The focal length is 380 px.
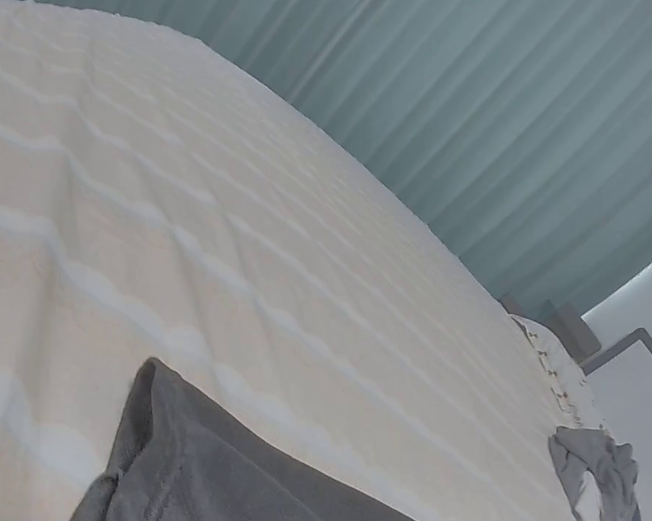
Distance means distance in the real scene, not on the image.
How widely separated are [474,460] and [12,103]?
0.47m

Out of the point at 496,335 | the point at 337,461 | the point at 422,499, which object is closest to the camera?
the point at 337,461

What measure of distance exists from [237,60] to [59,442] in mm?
1612

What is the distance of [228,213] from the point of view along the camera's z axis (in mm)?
298

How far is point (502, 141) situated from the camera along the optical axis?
1.57 meters

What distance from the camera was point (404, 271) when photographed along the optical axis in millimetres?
595

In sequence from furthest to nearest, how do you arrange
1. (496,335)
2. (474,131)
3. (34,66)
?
(474,131) → (496,335) → (34,66)

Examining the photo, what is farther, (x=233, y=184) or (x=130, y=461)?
(x=233, y=184)

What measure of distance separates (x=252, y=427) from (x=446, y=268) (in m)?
0.91

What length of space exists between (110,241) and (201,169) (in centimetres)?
16.4

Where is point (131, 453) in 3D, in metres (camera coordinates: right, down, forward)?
(-0.063, 0.064, 0.105)

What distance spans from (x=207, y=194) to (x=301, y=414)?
0.610 feet

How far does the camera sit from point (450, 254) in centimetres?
129.3

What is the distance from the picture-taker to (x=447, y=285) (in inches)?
32.02

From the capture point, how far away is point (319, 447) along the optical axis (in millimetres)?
183

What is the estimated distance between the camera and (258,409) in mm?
170

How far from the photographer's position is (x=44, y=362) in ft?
0.34

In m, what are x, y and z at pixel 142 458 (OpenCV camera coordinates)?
(-0.058, 0.064, 0.102)

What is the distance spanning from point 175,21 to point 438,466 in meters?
1.68

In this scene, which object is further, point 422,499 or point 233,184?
point 233,184

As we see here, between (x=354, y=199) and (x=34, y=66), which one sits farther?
(x=354, y=199)

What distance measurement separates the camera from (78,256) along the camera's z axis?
0.498 ft

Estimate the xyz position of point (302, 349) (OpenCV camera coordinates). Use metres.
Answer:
(-0.013, 0.055, 0.237)
